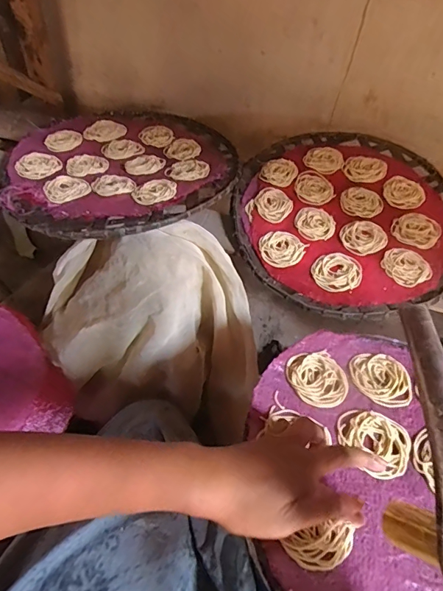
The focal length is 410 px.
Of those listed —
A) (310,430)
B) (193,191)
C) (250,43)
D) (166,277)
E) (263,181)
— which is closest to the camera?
(310,430)

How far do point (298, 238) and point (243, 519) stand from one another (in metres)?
0.47

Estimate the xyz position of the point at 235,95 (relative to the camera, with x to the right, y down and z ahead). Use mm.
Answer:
(35, -495, 1014)

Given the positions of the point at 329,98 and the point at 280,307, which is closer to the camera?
the point at 329,98

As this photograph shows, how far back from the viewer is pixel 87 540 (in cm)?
44.5

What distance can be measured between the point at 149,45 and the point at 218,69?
197mm

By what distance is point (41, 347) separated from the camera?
0.67 m

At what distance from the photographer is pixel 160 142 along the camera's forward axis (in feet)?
2.62

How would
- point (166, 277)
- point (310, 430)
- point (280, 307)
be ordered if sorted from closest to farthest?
point (310, 430), point (166, 277), point (280, 307)

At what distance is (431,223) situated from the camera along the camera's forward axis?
2.328ft

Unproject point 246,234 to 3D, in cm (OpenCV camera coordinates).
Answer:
(4.1, -10.3, 69.5)

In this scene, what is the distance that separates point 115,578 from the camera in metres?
0.42

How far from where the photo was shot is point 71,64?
109.7 centimetres

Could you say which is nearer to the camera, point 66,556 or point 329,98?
point 66,556

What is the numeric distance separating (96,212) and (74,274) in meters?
0.13

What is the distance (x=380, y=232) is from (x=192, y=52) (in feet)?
2.17

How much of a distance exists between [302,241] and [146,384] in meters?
0.34

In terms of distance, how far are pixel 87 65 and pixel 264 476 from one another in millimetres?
1173

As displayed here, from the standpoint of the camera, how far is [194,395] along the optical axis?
0.68 m

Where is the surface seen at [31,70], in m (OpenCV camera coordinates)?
(-0.462, -0.547, 0.985)

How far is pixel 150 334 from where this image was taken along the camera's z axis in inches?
23.90

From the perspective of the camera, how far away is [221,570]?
1.589ft

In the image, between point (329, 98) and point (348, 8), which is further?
point (329, 98)
